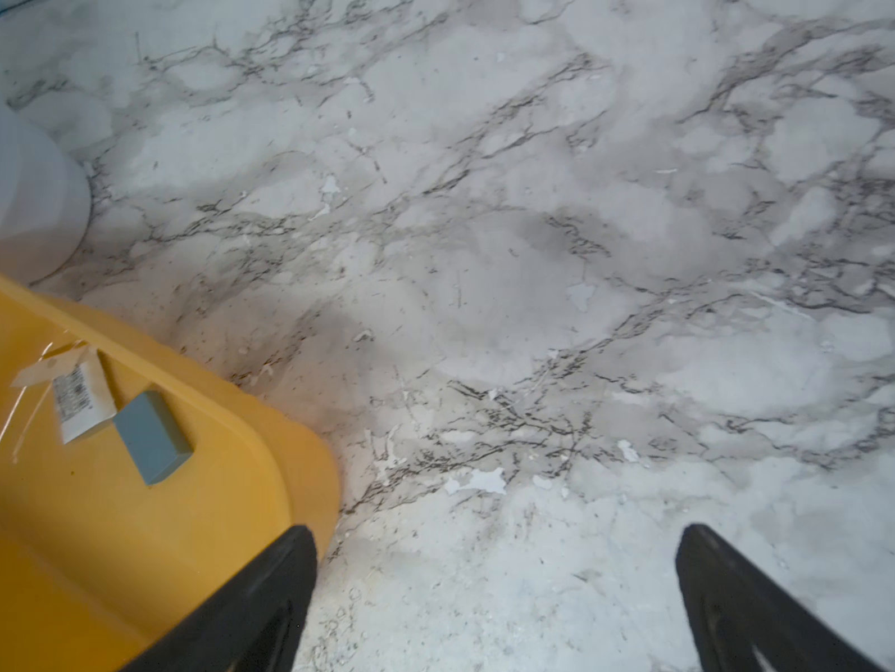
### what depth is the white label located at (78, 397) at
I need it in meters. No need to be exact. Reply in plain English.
In this image, the depth of the white label located at (78, 397) is roughly 0.22 meters.

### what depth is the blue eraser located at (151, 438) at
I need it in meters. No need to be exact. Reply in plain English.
In this image, the depth of the blue eraser located at (151, 438) is roughly 0.21 meters.

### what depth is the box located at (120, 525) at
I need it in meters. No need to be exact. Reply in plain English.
In this image, the depth of the box located at (120, 525) is roughly 0.22 meters.

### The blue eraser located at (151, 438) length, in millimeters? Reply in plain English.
The true length of the blue eraser located at (151, 438), not its pixel size, is 48 millimeters.

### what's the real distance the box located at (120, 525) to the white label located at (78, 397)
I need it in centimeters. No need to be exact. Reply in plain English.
The straight-line distance between the box located at (120, 525) and the white label located at (78, 397) is 7 centimeters.

